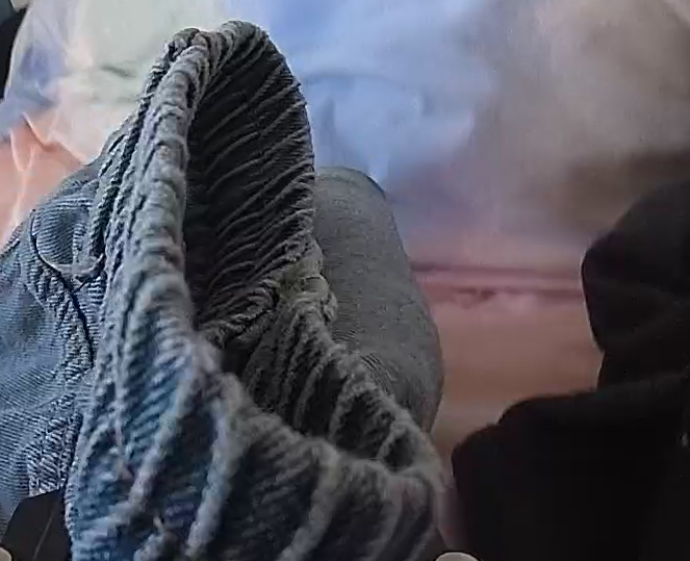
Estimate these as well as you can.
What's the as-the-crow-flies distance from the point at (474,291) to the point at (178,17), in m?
0.30 m
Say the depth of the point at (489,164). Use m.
0.28 m
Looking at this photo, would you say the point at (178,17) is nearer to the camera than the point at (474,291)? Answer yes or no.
no
